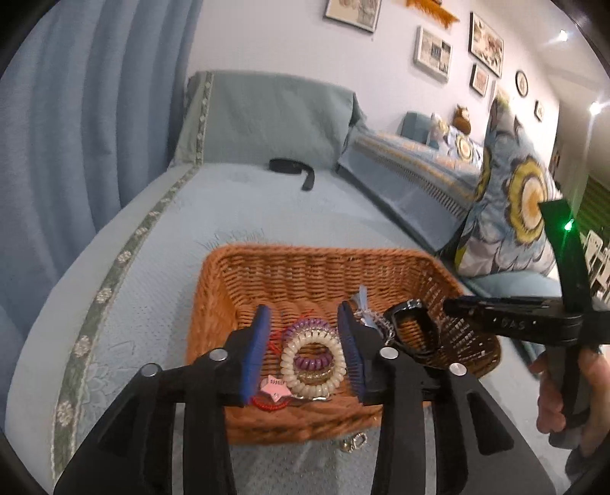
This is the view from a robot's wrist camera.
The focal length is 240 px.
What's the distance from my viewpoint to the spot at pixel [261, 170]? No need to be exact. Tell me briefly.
Around 34in.
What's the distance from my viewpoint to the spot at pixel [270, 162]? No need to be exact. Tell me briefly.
Around 35in.
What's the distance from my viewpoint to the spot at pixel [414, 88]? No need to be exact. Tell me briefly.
Around 42in.
